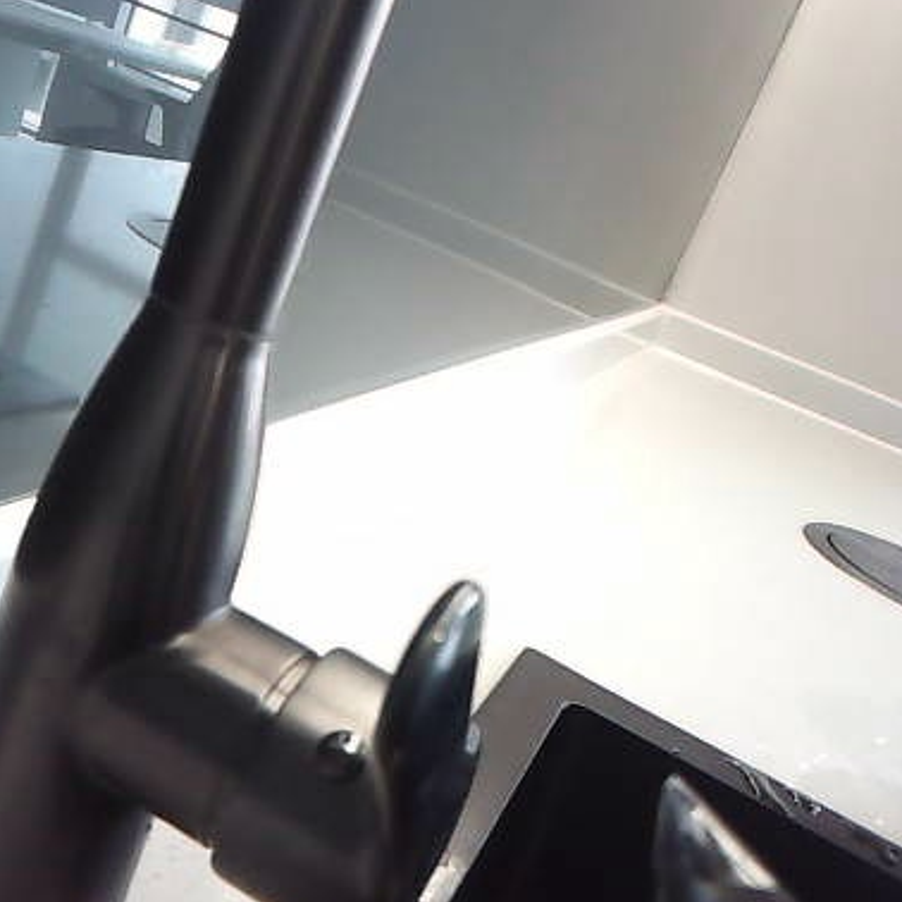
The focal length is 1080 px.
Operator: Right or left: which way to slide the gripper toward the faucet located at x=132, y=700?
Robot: Left
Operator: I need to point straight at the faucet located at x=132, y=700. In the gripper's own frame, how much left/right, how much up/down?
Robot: Left: 1.2 in and down: 2.4 in
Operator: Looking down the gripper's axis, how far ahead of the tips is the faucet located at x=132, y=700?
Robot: 3.0 in
